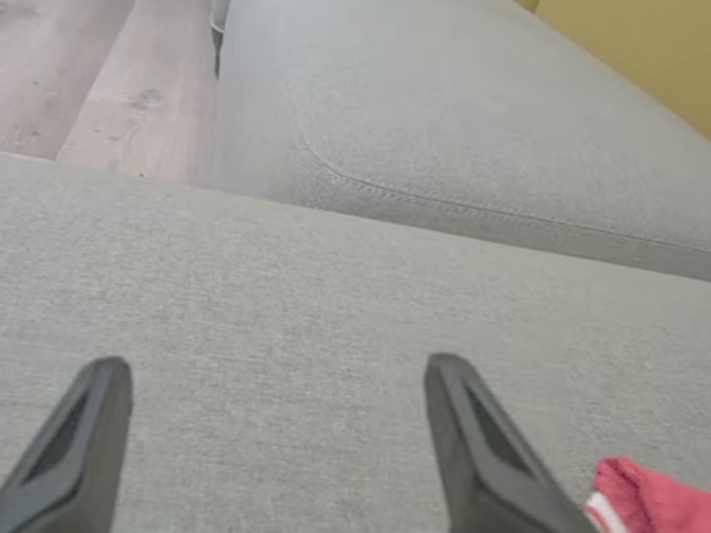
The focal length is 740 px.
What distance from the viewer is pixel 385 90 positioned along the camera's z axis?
70.6cm

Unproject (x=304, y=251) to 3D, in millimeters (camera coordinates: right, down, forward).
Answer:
(-25, -7, 359)

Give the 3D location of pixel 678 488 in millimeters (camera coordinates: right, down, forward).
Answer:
(109, 75, 257)

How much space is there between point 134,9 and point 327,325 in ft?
6.61

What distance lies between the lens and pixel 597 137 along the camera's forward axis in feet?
2.42

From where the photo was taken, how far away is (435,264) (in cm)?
38.8

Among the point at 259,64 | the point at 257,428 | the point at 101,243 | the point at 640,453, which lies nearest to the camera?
the point at 257,428

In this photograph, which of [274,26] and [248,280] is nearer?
[248,280]

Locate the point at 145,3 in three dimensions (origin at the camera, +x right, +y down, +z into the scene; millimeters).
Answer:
(-615, -768, 2162)

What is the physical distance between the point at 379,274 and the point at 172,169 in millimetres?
989

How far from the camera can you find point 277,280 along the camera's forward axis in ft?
1.06

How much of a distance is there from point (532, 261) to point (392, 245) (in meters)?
0.09

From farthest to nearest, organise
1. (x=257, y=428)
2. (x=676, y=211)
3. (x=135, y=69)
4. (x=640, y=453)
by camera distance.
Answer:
(x=135, y=69)
(x=676, y=211)
(x=640, y=453)
(x=257, y=428)

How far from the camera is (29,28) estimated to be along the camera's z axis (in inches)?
67.71

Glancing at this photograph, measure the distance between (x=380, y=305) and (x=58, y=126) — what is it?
114.5 cm

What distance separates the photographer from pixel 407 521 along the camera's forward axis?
0.726 ft

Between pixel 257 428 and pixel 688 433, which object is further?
pixel 688 433

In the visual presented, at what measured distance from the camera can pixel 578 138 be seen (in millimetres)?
716

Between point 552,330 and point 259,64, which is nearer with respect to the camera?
point 552,330

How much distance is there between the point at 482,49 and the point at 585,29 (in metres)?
0.58

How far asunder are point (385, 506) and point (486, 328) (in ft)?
0.42

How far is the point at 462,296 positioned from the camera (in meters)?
0.36

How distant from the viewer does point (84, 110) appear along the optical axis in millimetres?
1388
